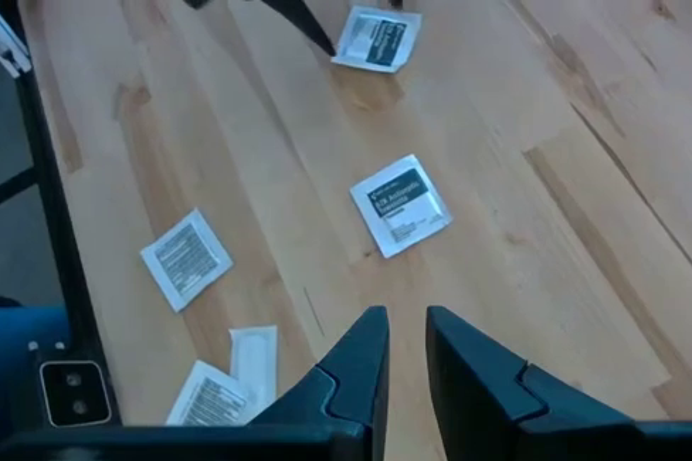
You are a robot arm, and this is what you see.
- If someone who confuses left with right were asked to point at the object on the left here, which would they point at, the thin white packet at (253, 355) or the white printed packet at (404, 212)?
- the white printed packet
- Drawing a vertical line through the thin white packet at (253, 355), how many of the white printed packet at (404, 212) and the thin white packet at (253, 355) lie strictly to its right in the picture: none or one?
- one
